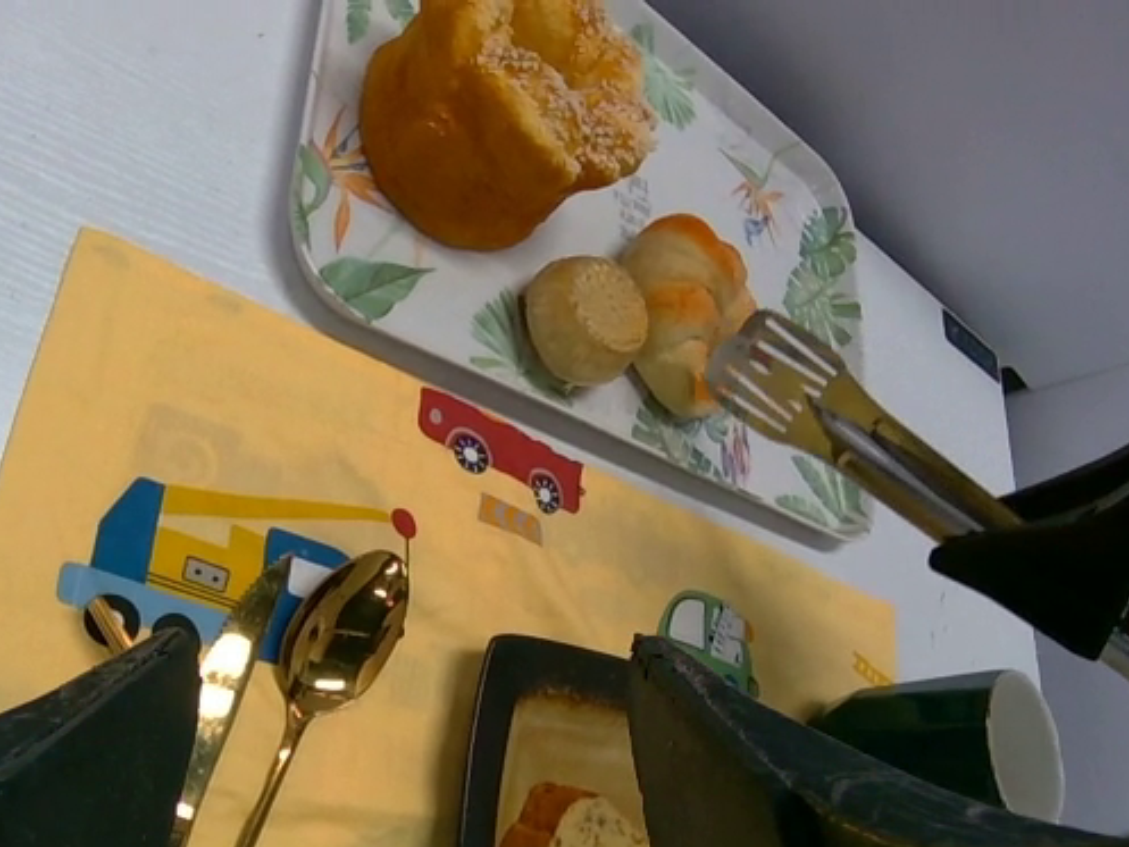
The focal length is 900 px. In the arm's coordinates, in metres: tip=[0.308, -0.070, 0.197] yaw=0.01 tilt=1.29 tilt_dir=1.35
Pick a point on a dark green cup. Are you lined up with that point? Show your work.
Dark green cup: at (975, 736)
Going straight down, the gripper lands at: (76, 746)
Offset right in the image ≈ 0.394 m
Offset up in the image ≈ 0.023 m
Image right, in the arm's axes = (cos(yaw), sin(yaw)) = (cos(0.01), sin(0.01)) = (1.000, 0.010)
Image up, in the arm's axes = (-sin(yaw), cos(yaw)) = (-0.010, 1.000)
Move = offset right × image right + offset up × image up = 0.394 × (1.000, 0.010) + 0.023 × (-0.010, 1.000) = (0.394, 0.027) m
Goal = tip + move = (0.308, -0.070) + (0.394, 0.027) = (0.702, -0.043) m
Length of the move = √(0.394² + 0.027²) = 0.395 m
Lined up (within 0.02 m)? 0.395 ≥ 0.02, so no
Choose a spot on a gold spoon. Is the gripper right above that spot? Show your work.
Gold spoon: at (346, 630)
Going straight down, the gripper lands at: (76, 746)
Offset right in the image ≈ 0.081 m
Offset up in the image ≈ 0.045 m
Image right, in the arm's axes = (cos(yaw), sin(yaw)) = (cos(0.01), sin(0.01)) = (1.000, 0.010)
Image up, in the arm's axes = (-sin(yaw), cos(yaw)) = (-0.010, 1.000)
Move = offset right × image right + offset up × image up = 0.081 × (1.000, 0.010) + 0.045 × (-0.010, 1.000) = (0.081, 0.046) m
Goal = tip + move = (0.308, -0.070) + (0.081, 0.046) = (0.389, -0.024) m
Length of the move = √(0.081² + 0.046²) = 0.093 m
Lined up (within 0.02 m)? 0.093 ≥ 0.02, so no
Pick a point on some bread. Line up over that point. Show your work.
Bread: at (500, 107)
Going straight down, the gripper lands at: (76, 746)
Offset right in the image ≈ 0.106 m
Offset up in the image ≈ 0.253 m
Image right, in the arm's axes = (cos(yaw), sin(yaw)) = (cos(0.01), sin(0.01)) = (1.000, 0.010)
Image up, in the arm's axes = (-sin(yaw), cos(yaw)) = (-0.010, 1.000)
Move = offset right × image right + offset up × image up = 0.106 × (1.000, 0.010) + 0.253 × (-0.010, 1.000) = (0.103, 0.254) m
Goal = tip + move = (0.308, -0.070) + (0.103, 0.254) = (0.411, 0.184) m
Length of the move = √(0.103² + 0.254²) = 0.274 m
Lined up already (within 0.02 m)? 0.274 ≥ 0.02, so no
